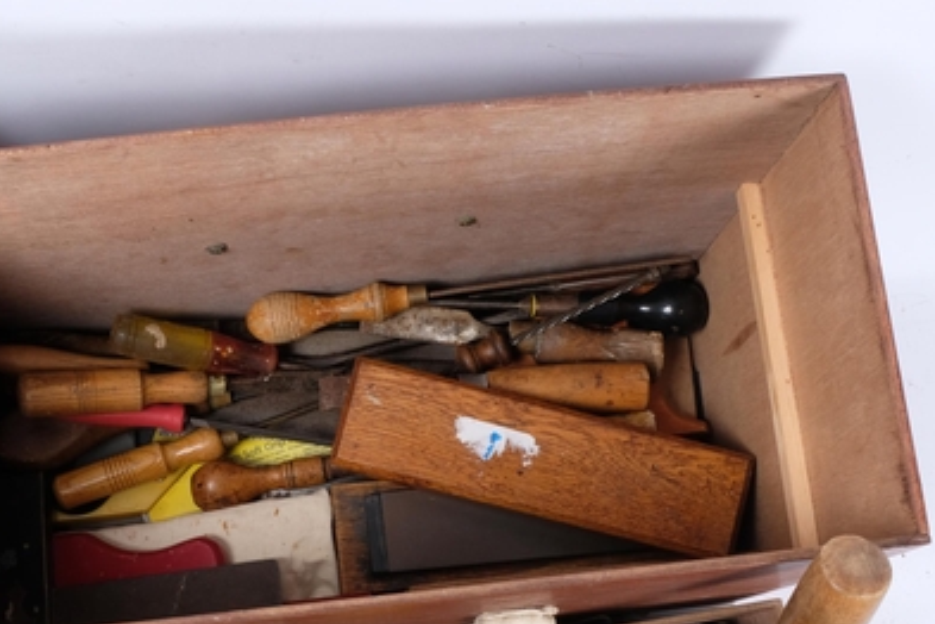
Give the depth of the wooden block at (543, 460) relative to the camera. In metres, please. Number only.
0.95

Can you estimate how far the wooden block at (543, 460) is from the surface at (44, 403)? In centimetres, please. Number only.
32

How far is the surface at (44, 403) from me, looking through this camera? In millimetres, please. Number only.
974

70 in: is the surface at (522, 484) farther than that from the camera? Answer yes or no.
no

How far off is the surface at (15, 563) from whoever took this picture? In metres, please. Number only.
0.97

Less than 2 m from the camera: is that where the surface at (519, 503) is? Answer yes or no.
yes

